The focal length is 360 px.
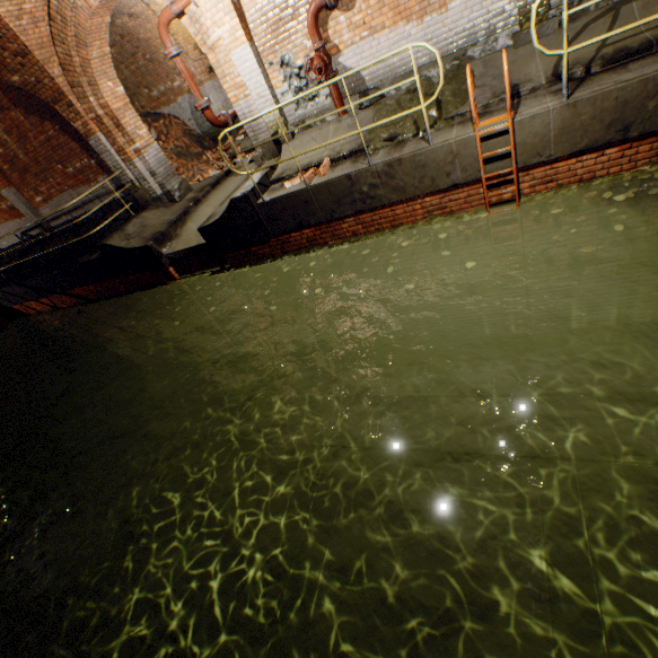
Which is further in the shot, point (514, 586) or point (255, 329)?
point (255, 329)

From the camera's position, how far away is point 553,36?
5764mm

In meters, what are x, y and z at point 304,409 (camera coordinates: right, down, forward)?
(-0.66, 2.16, 9.62)

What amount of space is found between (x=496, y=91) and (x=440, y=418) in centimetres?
608

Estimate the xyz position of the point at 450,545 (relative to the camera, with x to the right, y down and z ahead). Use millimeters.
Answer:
(2181, 3877, 6316)

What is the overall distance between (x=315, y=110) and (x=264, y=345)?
6.26 m

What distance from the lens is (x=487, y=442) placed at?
7.07 metres

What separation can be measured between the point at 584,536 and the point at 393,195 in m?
6.30

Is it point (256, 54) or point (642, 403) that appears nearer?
point (642, 403)

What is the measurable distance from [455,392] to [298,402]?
4.14m

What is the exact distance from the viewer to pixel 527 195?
18.7 feet

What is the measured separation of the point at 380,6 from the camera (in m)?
6.36

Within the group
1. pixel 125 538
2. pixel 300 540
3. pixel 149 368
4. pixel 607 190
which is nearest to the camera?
pixel 607 190

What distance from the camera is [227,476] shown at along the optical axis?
9.49 meters

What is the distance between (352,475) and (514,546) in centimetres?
331

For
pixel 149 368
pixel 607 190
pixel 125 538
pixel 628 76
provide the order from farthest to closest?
pixel 149 368 → pixel 125 538 → pixel 607 190 → pixel 628 76

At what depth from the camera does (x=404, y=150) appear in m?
5.94

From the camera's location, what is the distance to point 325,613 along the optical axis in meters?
6.31

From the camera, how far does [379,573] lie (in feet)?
21.2

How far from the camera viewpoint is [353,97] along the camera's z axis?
7.37 meters

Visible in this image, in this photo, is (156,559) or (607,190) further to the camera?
(156,559)

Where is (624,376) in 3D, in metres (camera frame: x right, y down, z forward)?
(5.51, 0.89, 6.60)

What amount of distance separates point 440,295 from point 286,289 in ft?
11.7
